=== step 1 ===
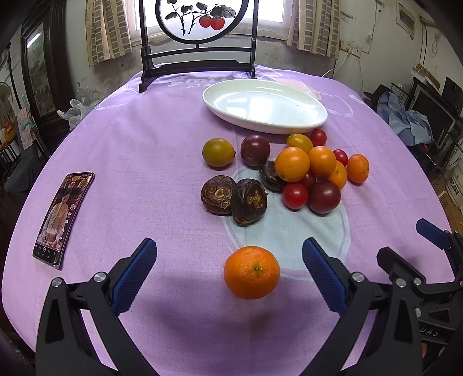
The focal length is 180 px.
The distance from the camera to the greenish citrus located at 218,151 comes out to 8.5 inches.
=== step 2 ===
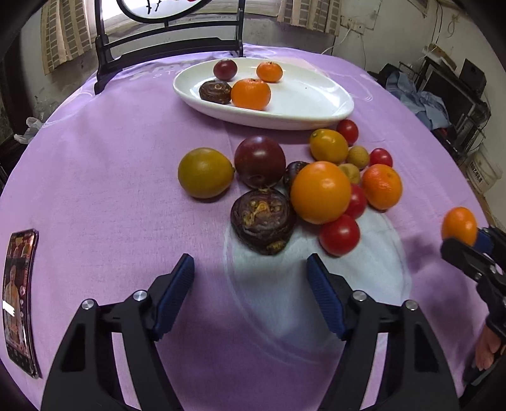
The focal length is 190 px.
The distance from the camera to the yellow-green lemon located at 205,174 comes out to 5.1 inches.
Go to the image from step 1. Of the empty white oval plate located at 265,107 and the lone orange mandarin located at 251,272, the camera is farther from the empty white oval plate.
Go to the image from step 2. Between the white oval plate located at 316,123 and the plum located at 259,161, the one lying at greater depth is the white oval plate.
